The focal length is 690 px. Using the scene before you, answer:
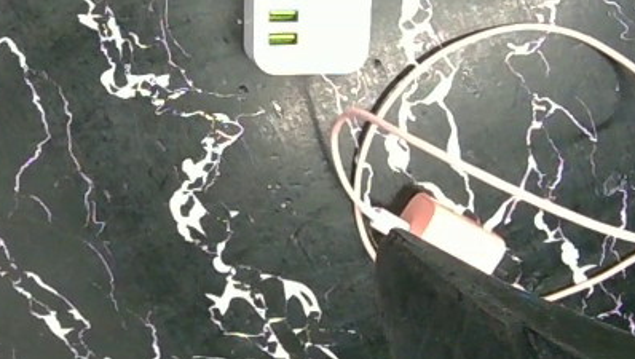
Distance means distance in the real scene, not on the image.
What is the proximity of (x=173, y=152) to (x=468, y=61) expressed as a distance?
0.146 metres

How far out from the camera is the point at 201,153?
328mm

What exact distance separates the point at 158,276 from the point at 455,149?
16.0 cm

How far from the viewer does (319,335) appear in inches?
14.70

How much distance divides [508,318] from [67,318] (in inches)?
11.38

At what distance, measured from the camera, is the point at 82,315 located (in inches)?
13.41

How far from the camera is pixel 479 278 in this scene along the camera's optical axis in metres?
0.117

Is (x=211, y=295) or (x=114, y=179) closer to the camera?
(x=114, y=179)

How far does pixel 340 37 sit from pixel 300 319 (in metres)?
0.153

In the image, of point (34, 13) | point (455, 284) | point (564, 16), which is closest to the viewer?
point (455, 284)

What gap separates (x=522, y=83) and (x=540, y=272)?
0.102 m

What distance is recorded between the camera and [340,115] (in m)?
0.337

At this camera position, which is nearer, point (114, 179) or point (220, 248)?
point (114, 179)

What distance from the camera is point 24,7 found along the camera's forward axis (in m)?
0.288

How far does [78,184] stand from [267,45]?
0.114 metres

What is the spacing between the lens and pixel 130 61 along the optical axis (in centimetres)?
30.6

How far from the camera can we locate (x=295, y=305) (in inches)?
14.36

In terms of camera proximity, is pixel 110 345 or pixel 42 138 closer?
pixel 42 138

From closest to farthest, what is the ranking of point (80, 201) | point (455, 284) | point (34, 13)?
point (455, 284), point (34, 13), point (80, 201)

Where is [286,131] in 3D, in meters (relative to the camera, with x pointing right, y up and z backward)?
(-0.016, 0.023, -0.334)

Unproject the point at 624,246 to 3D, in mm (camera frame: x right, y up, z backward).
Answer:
(155, -34, -394)

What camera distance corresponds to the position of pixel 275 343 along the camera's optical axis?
36.9 centimetres

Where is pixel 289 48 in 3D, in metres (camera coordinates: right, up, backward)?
(-0.012, 0.055, -0.291)
